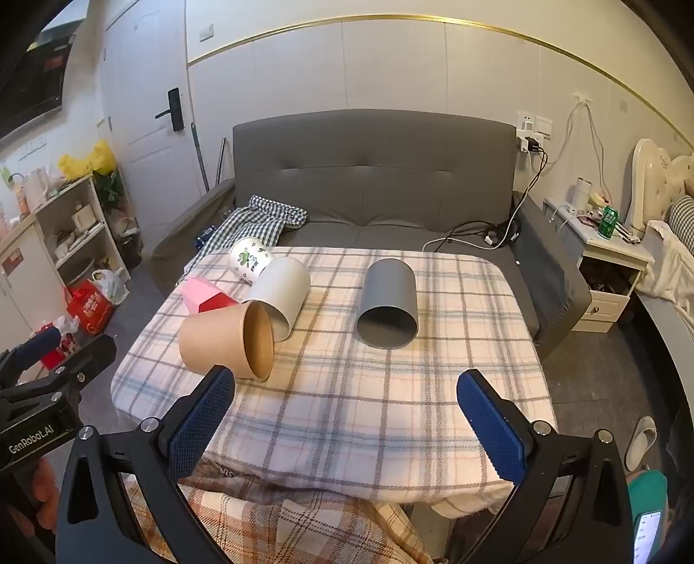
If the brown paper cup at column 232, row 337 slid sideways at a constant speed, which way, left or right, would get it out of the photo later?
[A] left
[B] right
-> [B]
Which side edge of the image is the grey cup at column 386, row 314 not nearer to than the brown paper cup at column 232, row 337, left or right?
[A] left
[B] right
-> [A]
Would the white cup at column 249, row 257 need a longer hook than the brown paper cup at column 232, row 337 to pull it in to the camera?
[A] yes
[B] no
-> [A]
